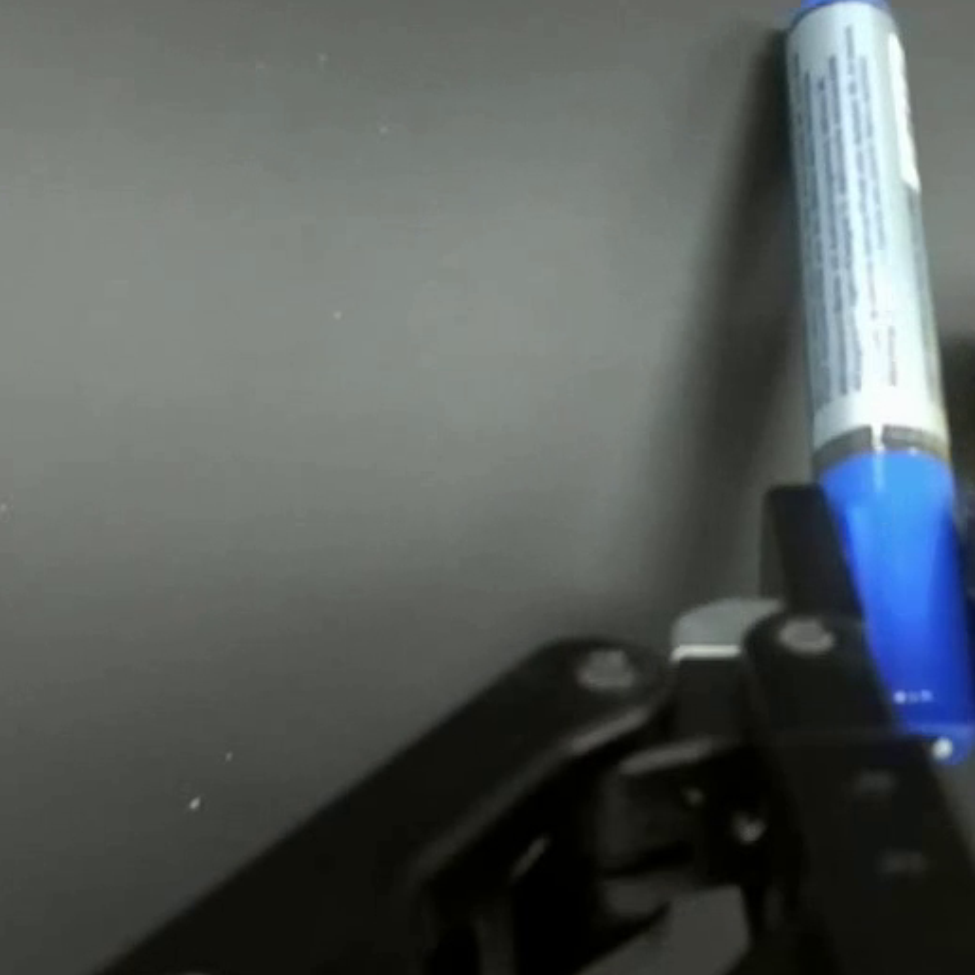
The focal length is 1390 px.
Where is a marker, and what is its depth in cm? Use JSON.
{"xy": [881, 432], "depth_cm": 17.8}
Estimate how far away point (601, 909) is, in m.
0.122
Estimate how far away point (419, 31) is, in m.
0.220
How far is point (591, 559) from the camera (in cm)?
21.6
